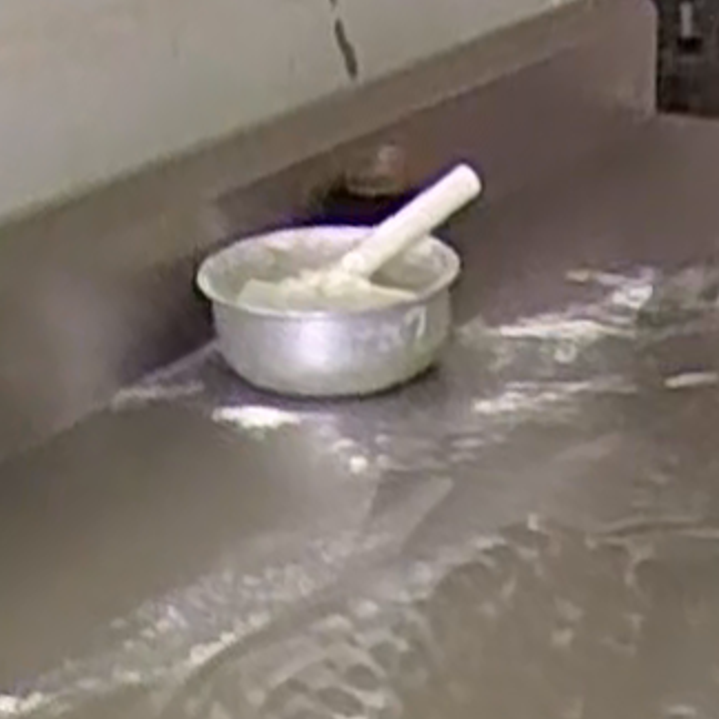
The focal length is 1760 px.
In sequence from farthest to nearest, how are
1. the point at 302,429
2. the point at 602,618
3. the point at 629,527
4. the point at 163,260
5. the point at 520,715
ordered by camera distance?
the point at 163,260, the point at 302,429, the point at 629,527, the point at 602,618, the point at 520,715

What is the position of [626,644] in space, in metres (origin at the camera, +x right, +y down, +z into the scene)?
(0.153, 0.162, 0.994)

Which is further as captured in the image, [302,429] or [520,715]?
[302,429]

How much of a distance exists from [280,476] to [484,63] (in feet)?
2.085

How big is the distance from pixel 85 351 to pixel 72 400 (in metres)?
0.040

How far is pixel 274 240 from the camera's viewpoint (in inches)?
57.24

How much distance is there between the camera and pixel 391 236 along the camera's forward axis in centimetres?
149.2

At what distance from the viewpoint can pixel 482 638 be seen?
0.996 metres

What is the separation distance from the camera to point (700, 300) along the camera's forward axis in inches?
60.67

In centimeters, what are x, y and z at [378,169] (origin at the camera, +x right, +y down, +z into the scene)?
(1.7, -17.0, 162.5)

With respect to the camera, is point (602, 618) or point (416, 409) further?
point (416, 409)

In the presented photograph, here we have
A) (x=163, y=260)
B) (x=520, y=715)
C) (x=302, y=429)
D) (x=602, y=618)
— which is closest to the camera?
(x=520, y=715)

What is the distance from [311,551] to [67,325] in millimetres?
362

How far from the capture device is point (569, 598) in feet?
3.421

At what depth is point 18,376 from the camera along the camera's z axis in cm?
134.4

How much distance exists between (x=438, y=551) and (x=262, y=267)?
1.360ft

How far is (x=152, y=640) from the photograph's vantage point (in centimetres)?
99.5

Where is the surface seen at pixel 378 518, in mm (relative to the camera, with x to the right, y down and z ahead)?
(12, 104, 1150)

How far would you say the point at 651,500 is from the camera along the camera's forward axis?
116.3 centimetres

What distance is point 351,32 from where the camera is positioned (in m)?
2.055

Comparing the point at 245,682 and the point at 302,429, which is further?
the point at 302,429

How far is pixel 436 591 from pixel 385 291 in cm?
41.7

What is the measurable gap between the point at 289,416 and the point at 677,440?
27.9 cm
